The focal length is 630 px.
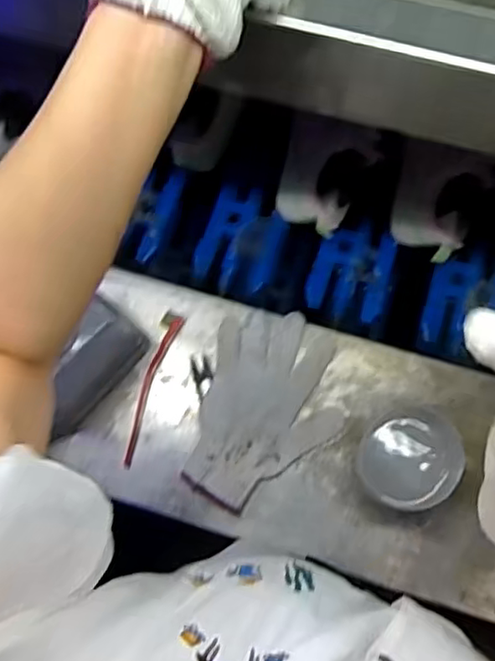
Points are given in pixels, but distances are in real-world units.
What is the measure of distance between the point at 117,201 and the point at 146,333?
388 millimetres

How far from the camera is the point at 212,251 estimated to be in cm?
77.6

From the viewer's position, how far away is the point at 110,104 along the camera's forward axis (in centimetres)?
30.7

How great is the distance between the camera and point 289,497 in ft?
2.12

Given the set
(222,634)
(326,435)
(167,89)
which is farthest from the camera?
(326,435)

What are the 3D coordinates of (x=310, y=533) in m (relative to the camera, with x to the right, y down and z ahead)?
(0.064, 0.205, 0.636)

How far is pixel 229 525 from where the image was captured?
64.5cm

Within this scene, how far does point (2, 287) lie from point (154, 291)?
1.319ft

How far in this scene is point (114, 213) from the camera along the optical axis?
0.34m

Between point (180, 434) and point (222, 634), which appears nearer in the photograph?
point (222, 634)

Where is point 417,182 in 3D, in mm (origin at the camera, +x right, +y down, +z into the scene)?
(202, -176, 724)

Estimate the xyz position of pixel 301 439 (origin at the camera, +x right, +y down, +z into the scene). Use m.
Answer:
(0.058, 0.114, 0.659)

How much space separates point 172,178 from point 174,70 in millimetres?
504

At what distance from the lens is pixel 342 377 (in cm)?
67.7

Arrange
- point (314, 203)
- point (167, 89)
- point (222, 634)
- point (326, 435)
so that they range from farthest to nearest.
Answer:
1. point (314, 203)
2. point (326, 435)
3. point (167, 89)
4. point (222, 634)

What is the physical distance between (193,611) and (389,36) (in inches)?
12.35

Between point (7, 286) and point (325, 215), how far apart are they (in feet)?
1.51

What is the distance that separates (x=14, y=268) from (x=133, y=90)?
105mm

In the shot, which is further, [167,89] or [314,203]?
[314,203]

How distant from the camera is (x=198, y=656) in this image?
0.27 m

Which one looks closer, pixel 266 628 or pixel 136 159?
pixel 266 628

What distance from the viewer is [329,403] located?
2.198 ft

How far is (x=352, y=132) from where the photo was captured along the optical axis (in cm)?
70.2
